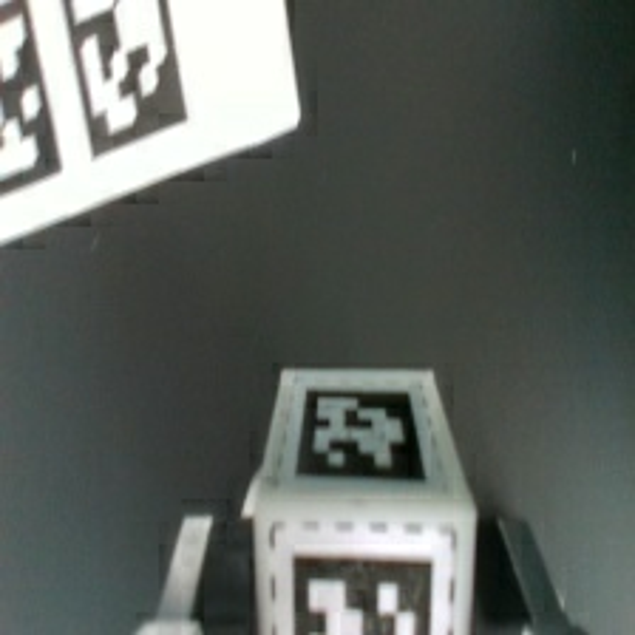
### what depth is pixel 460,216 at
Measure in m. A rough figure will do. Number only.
0.21

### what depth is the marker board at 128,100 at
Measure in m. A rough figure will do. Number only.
0.20

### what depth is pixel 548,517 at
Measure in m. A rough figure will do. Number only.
0.23

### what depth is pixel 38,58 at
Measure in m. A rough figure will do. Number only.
0.20

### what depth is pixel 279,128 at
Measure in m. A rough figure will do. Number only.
0.21

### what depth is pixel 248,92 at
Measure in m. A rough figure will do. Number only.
0.20

